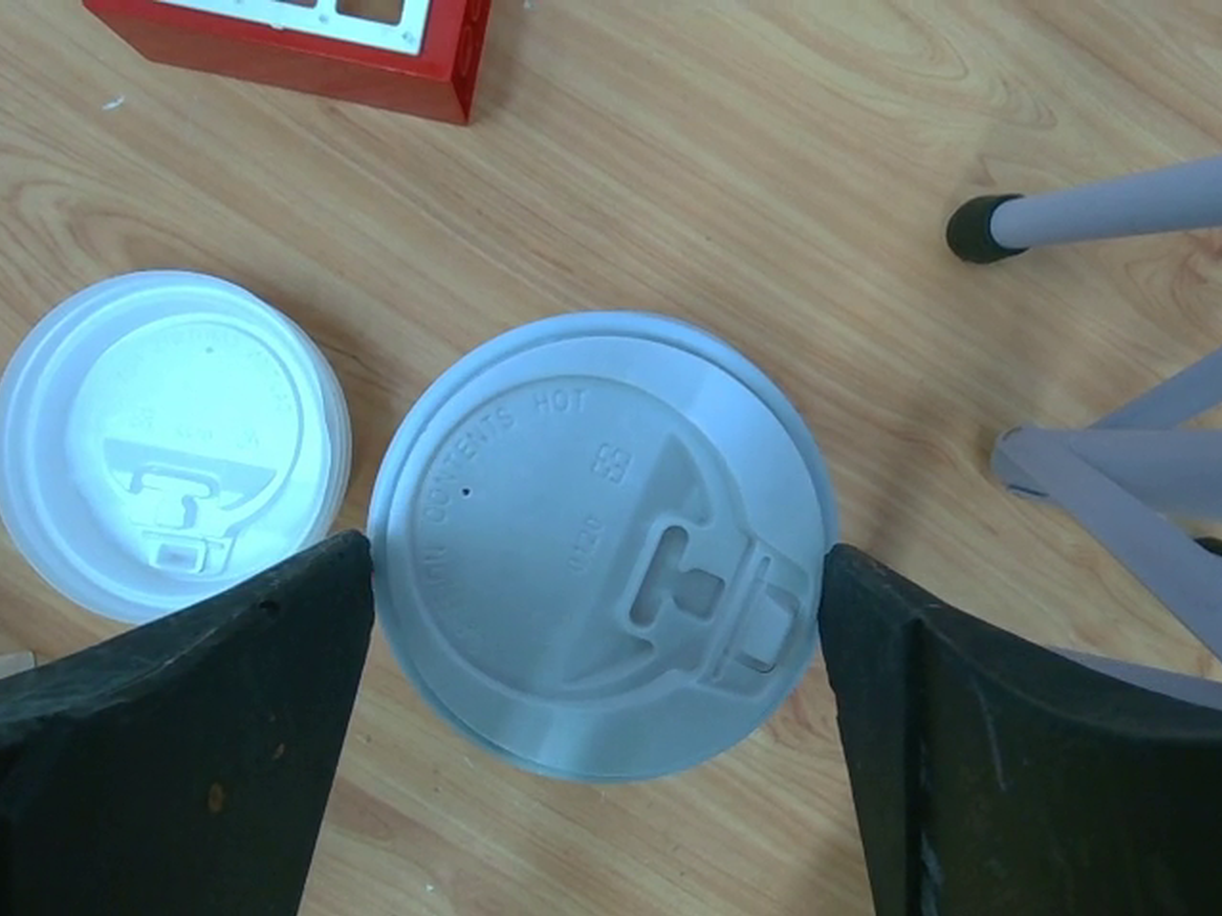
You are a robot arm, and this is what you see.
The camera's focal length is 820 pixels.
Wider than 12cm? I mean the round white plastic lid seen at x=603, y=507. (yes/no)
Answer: No.
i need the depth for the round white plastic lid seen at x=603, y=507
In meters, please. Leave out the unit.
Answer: 0.15
